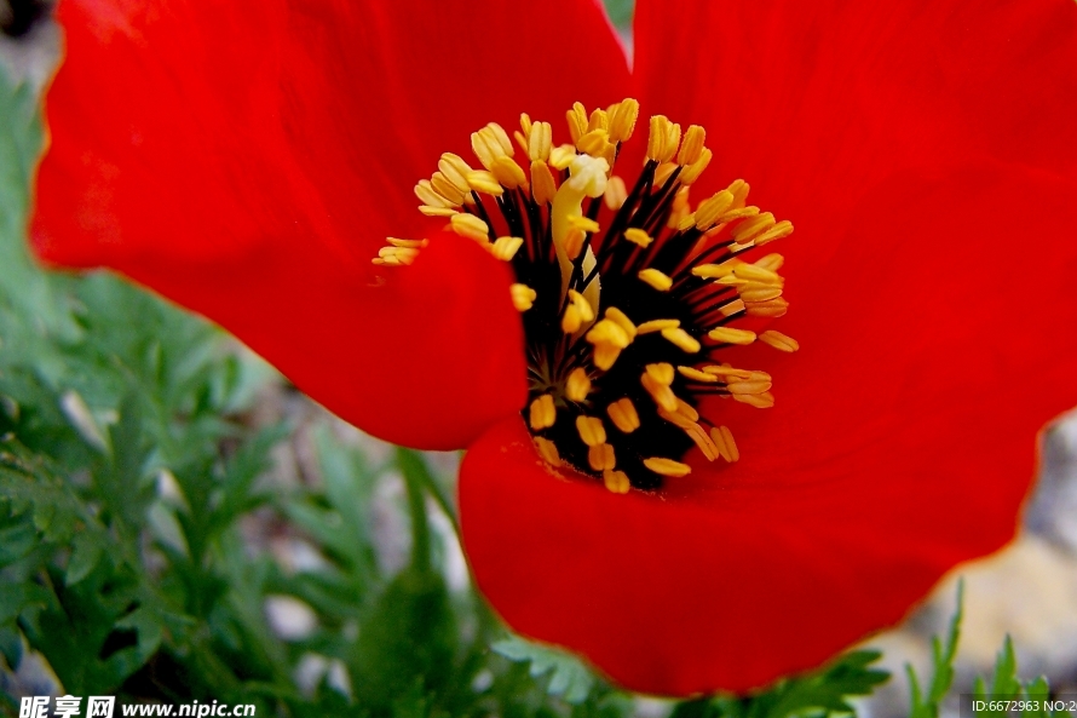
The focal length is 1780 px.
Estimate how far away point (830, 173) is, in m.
0.124
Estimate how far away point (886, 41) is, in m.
0.122
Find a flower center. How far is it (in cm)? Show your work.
Position in the image: (620, 288)
Edge pixels: (523, 114), (713, 460)
Size in the image = √((713 - 523)² + (460 - 114)²) = 395 px
Actual size ≈ 2.7 cm
Distance = focal length × actual size / size in the image = 1780 × 2.7 / 395 = 12.2 cm
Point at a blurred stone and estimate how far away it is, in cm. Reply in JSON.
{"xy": [1029, 607], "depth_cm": 19.4}
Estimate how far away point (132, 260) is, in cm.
9.4
